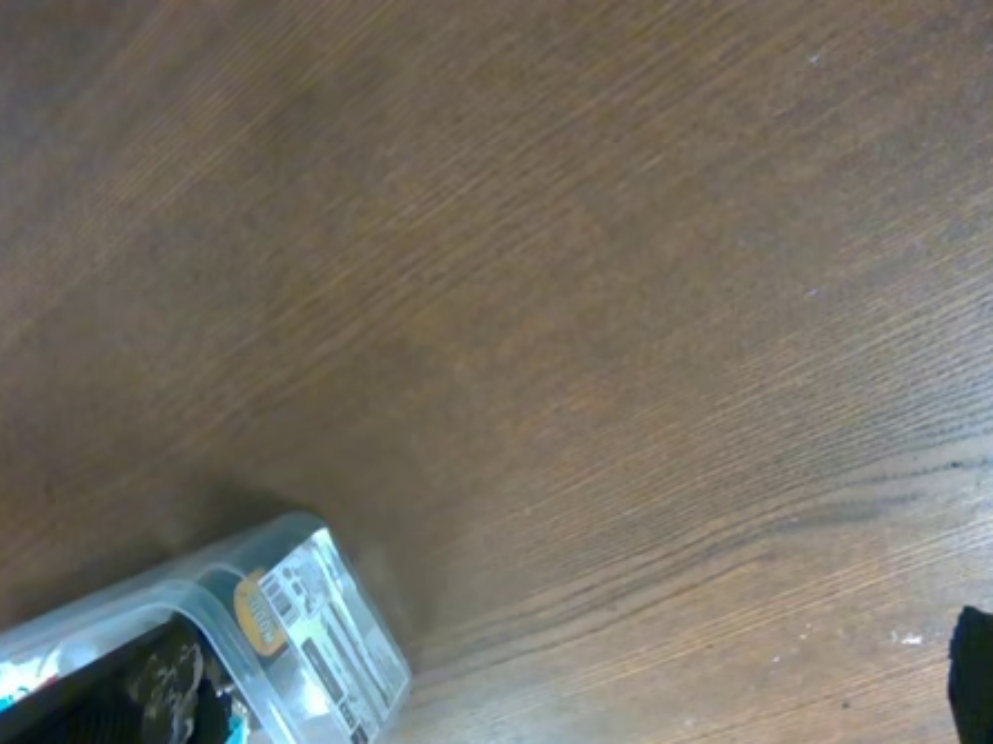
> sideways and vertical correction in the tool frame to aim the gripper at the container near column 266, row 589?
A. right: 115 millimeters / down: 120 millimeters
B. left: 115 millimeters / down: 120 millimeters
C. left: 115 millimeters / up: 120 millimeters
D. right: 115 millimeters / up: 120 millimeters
B
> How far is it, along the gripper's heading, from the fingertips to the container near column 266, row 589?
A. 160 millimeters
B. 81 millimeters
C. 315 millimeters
A
